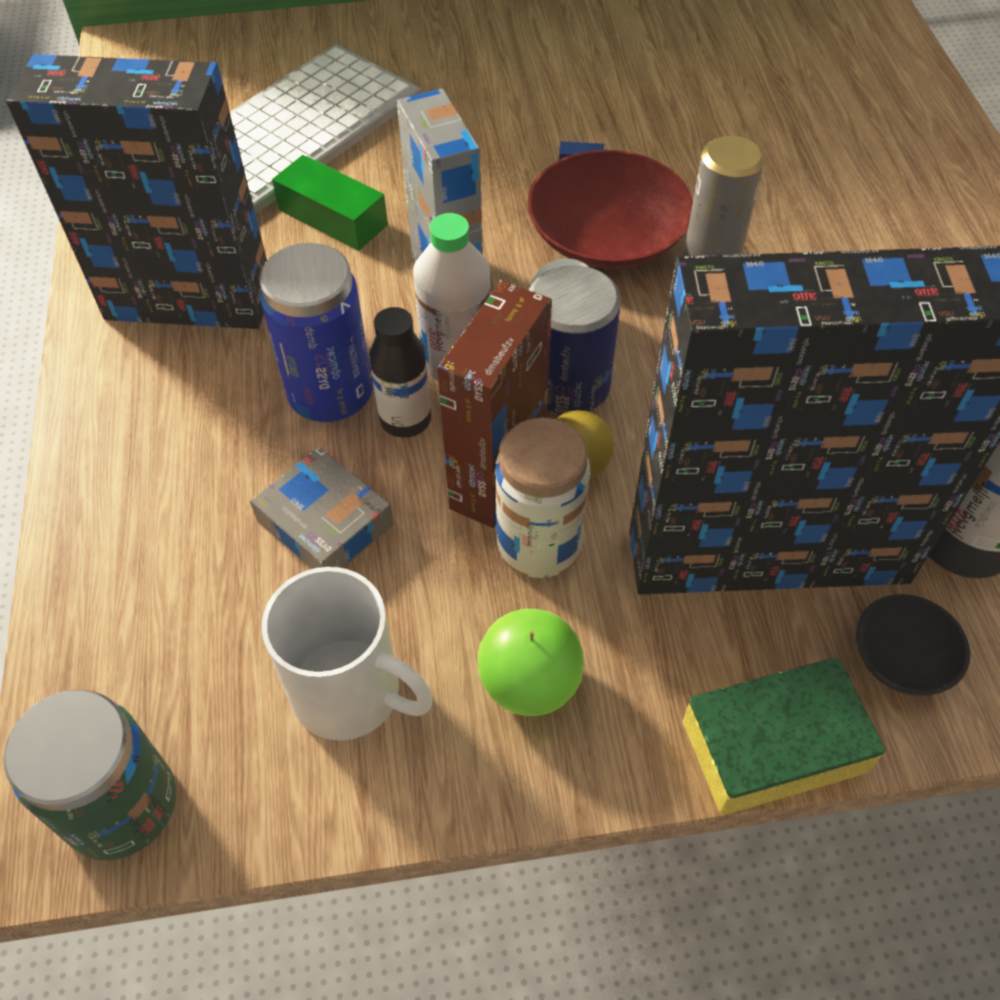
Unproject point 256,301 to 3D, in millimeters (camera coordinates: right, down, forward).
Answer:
(-219, -178, 957)

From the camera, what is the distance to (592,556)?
0.834m

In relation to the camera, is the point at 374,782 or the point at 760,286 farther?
the point at 374,782

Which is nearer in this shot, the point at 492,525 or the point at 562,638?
the point at 562,638

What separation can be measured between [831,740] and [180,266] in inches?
25.40

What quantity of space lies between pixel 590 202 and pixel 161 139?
0.430 metres

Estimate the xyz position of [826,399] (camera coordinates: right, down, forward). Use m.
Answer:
(0.192, -0.059, 0.627)

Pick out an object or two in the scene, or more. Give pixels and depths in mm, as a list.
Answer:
- mug [332, 638]: 783 mm
- jar [317, 331]: 814 mm

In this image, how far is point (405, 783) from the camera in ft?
2.403

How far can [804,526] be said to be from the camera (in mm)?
742

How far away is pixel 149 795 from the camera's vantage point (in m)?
0.674

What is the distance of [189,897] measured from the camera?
69.1cm

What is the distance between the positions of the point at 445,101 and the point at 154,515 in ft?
1.357

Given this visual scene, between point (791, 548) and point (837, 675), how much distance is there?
0.095 m

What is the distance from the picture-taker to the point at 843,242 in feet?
3.383

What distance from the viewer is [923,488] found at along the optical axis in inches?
27.90

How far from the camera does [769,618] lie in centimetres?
80.2

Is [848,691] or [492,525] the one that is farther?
[492,525]
